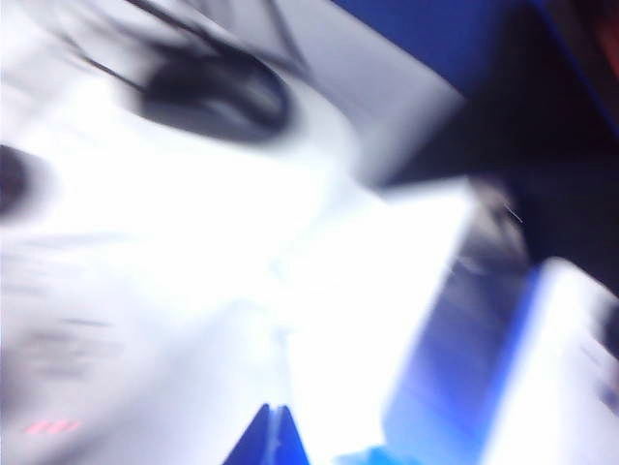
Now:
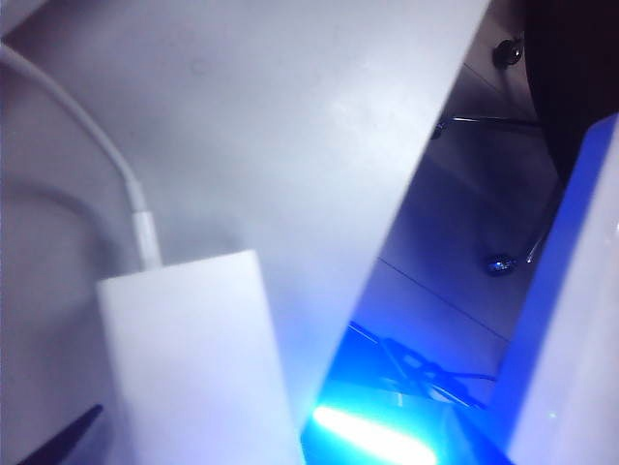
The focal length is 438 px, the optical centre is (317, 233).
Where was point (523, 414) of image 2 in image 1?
[499, 441]
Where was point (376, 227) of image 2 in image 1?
[405, 325]
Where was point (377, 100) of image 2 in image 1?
[402, 260]
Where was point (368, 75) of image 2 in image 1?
[397, 247]
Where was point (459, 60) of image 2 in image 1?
[445, 238]
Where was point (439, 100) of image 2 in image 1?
[435, 259]
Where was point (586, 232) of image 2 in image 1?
[531, 335]
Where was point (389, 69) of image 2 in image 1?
[407, 244]
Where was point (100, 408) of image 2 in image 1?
on the gripper
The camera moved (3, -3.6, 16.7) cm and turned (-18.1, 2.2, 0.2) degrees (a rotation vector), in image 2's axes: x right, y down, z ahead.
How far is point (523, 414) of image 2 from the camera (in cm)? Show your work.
Match in image 1: (499, 441)
Lens distortion: small
Corrected for the turn = (499, 441) rotated by (18.1, -2.2, -0.2) degrees = (465, 287)
Disparity in y = 287 - 414 = -127 px
Pixels from centre = 287 - 233 = 54 px
Depth = (focal length * move down - pixels from centre * move ahead) / disparity = (438 * (-3.6) - 54 * 16.7) / (-127) = (-1576.8 - 901.8) / (-127) = -2478.6 / (-127) = 19.5 cm
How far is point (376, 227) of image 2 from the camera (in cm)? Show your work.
Match in image 1: (405, 325)
Lens distortion: small
Corrected for the turn = (405, 325) rotated by (18.1, -2.2, -0.2) degrees = (386, 185)
Disparity in y = 185 - 227 = -42 px
Pixels from centre = 185 - 233 = -48 px
Depth = (focal length * move down - pixels from centre * move ahead) / disparity = (438 * (-3.6) - (-48) * 16.7) / (-42) = (-1576.8 - (-801.6)) / (-42) = -775.2 / (-42) = 18.5 cm
